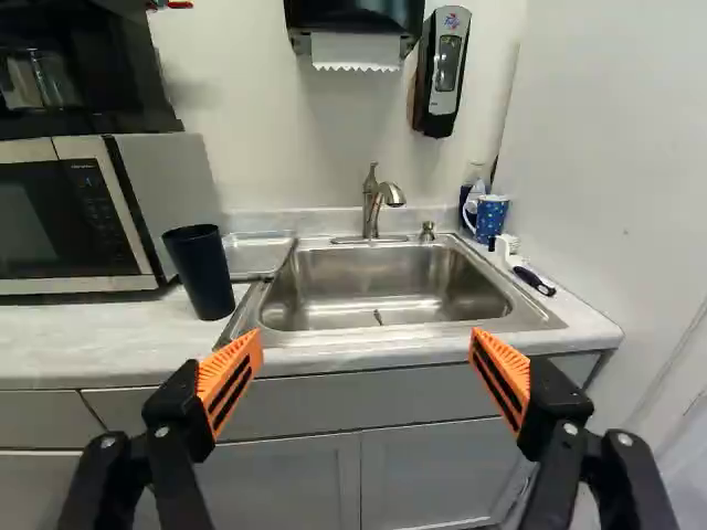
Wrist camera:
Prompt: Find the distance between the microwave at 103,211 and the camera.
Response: 0.477m

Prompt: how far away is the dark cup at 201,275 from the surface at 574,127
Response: 0.817m

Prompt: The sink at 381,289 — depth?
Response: 0.903m

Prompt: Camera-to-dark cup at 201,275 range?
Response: 0.474m

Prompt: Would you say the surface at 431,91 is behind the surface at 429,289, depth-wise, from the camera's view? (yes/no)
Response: no

